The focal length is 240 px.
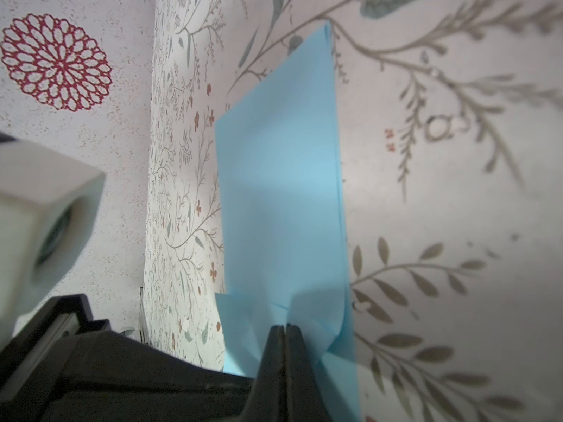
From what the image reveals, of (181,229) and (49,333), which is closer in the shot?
(49,333)

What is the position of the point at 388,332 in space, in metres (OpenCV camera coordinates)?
(0.030, 0.032, 0.066)

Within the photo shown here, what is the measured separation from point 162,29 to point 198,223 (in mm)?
396

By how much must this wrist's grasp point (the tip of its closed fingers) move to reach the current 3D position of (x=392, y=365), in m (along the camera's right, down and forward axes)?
(0.029, -0.008, -0.030)

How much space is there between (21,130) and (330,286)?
2.298ft

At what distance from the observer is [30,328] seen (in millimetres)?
101

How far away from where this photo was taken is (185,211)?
0.846ft

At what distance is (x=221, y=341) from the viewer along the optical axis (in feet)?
0.551

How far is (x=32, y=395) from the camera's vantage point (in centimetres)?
7.9

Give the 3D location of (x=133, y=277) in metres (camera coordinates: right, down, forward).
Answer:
(-0.398, 0.167, 0.651)

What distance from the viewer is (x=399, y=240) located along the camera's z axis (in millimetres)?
63

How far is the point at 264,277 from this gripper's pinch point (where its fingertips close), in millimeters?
32

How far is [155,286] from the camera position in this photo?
0.428 meters

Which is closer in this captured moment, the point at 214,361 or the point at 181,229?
the point at 214,361

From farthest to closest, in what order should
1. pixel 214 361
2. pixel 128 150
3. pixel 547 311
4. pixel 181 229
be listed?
1. pixel 128 150
2. pixel 181 229
3. pixel 214 361
4. pixel 547 311

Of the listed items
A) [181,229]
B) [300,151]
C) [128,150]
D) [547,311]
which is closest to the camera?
[547,311]

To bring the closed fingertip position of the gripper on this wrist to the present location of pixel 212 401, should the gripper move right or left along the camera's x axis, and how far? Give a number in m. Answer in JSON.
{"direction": "left", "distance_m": 0.028}

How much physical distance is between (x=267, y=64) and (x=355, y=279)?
0.106 meters

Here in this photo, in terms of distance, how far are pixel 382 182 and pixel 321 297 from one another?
0.045 metres

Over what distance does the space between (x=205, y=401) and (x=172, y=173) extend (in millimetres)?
280

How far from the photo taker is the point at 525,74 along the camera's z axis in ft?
0.140

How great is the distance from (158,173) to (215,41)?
30.6 cm

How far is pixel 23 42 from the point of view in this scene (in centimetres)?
46.6

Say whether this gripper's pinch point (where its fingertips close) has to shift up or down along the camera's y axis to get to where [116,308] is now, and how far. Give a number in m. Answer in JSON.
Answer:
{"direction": "down", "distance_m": 0.195}

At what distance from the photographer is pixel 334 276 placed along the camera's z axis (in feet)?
0.268

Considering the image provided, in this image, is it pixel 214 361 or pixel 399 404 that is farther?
pixel 214 361

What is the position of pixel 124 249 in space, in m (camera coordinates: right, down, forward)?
(-0.408, 0.093, 0.625)
